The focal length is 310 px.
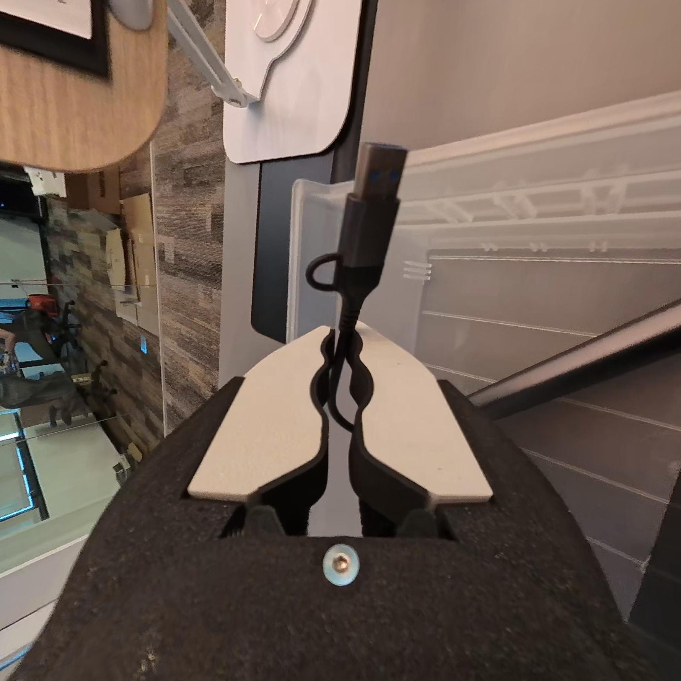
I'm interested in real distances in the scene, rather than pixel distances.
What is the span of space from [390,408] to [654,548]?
0.16 m

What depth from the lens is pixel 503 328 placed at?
6.75 inches

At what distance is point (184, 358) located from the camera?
2222 millimetres

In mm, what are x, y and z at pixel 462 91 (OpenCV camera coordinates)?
(68, -138, 175)

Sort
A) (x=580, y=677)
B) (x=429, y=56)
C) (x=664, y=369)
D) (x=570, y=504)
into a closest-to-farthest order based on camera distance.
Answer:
1. (x=580, y=677)
2. (x=664, y=369)
3. (x=570, y=504)
4. (x=429, y=56)

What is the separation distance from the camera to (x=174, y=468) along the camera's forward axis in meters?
0.07

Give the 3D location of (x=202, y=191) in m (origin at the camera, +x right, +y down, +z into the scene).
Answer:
(-0.771, -0.825, 1.760)

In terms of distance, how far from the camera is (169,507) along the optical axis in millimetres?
60

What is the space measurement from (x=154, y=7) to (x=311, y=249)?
117 millimetres

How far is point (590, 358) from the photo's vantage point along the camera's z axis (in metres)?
0.13

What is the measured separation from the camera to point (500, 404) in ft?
0.52

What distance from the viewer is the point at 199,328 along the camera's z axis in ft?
6.56

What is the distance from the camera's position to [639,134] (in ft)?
0.21

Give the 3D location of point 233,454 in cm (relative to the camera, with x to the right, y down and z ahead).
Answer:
(-2.5, 2.7, 7.1)

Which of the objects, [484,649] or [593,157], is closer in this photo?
[484,649]

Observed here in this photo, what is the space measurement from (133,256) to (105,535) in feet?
10.28

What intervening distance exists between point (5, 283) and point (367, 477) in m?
7.27

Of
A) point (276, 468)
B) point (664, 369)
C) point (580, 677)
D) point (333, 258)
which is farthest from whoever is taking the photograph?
point (664, 369)

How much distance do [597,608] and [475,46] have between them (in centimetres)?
23.5

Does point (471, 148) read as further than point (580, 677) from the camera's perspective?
Yes

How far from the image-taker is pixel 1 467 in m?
3.35

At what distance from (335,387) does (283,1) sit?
0.29m

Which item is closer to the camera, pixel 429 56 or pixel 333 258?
pixel 333 258
